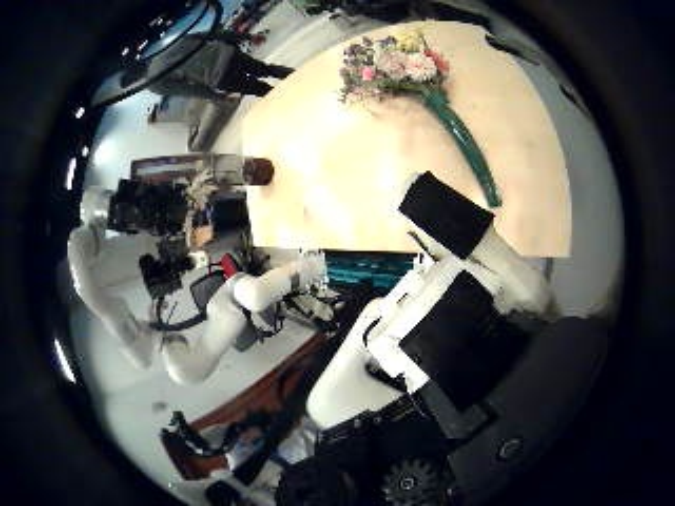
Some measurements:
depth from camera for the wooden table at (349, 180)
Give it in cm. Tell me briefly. Looks like 42.4 centimeters.
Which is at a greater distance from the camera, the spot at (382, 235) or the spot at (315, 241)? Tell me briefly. I think the spot at (315, 241).
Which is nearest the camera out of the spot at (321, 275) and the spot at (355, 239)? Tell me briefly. I'd say the spot at (355, 239).
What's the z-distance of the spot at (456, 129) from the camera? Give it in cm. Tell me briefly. About 20.7 centimeters.
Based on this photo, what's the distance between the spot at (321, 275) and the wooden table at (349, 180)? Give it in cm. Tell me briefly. Estimated: 36.9 centimeters.
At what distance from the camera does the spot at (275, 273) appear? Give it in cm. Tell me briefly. The camera is 48.8 centimeters from the spot at (275, 273).
